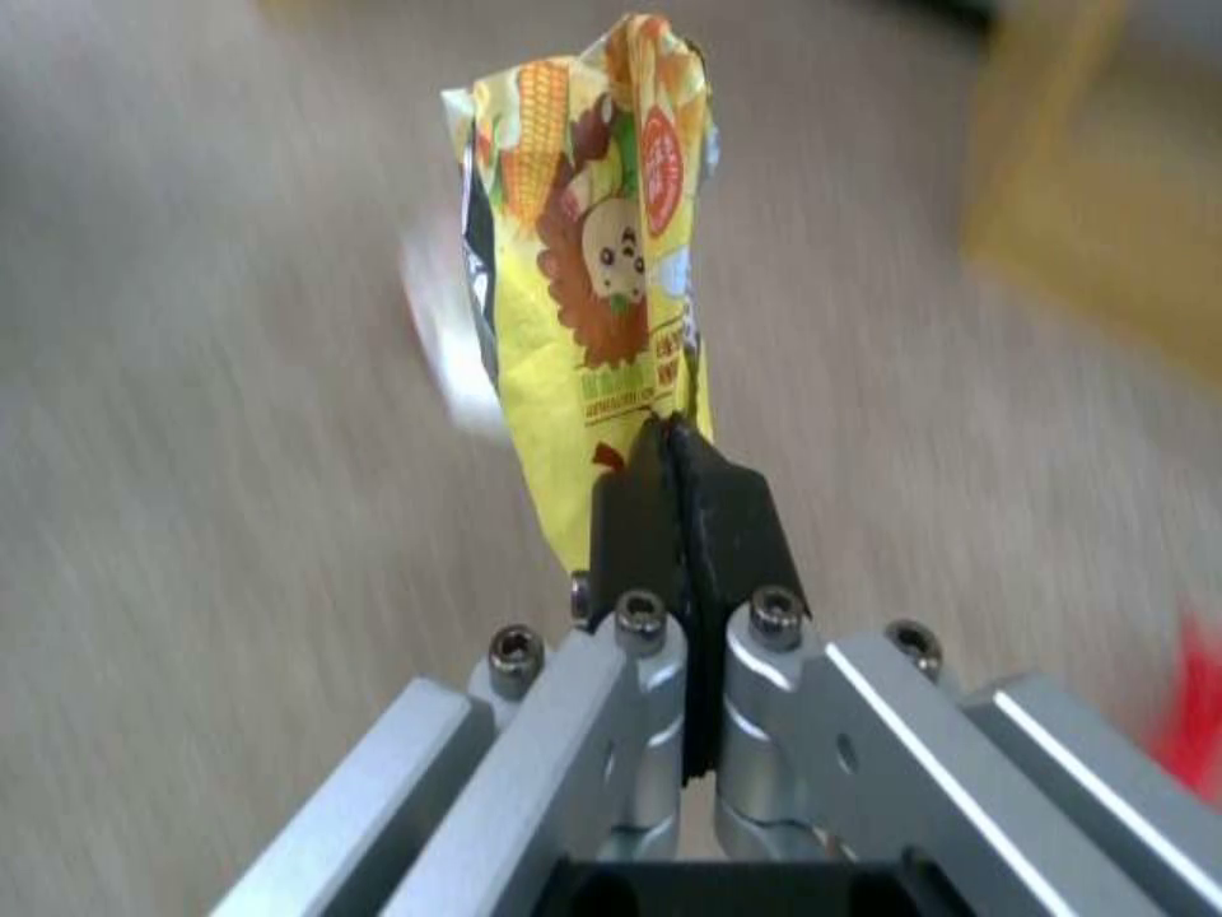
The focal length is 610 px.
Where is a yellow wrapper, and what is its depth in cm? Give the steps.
Location: (587, 150)
Endpoints: (474, 310), (689, 280)
Size in pixels = √((689 - 474)² + (310 - 280)²) = 217 px
Actual size ≈ 5.2 cm
Distance from the camera = focal length · actual size / size in pixels = 610 · 5.2 / 217 = 14.6 cm
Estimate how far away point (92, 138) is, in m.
0.45
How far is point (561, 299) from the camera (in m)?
0.15
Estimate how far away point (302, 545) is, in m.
0.31
